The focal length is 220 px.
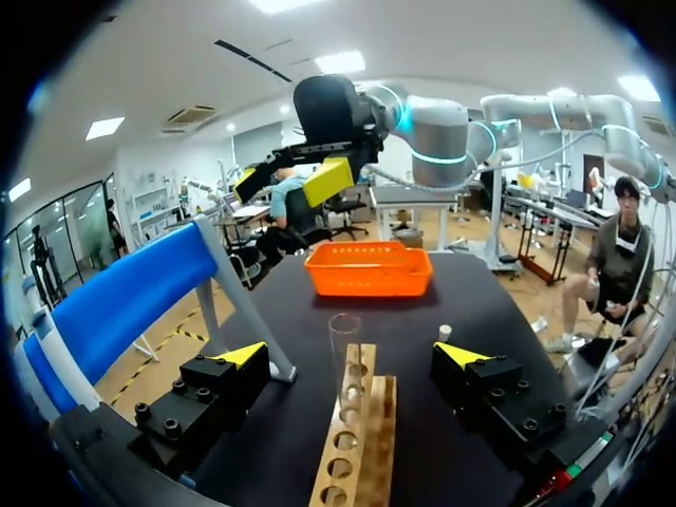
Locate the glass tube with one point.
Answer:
(345, 340)

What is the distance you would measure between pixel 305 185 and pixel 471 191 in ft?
16.56

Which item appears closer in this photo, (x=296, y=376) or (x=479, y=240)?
(x=296, y=376)

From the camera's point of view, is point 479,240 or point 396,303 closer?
point 396,303

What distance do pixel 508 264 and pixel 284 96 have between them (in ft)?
13.70

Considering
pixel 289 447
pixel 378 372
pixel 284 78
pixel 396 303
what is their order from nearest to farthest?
pixel 289 447 → pixel 378 372 → pixel 396 303 → pixel 284 78

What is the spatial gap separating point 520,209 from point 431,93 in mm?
2876

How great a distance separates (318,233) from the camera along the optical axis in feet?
6.39

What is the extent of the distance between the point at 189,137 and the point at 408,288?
562.1 centimetres

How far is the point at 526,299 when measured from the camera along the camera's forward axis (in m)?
1.52

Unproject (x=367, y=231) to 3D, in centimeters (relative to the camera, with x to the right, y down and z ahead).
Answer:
(27.2, -48.8, 335.9)

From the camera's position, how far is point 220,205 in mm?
2443

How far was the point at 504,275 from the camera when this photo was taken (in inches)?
76.33

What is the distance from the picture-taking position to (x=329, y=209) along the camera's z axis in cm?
308.7

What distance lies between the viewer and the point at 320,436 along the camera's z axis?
0.23 meters

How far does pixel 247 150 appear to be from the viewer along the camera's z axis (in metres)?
5.12

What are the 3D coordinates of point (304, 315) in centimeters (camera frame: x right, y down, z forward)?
(-9.8, 11.4, 48.3)

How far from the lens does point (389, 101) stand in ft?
0.89

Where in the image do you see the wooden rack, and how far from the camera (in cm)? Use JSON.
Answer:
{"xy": [359, 453], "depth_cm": 14.6}
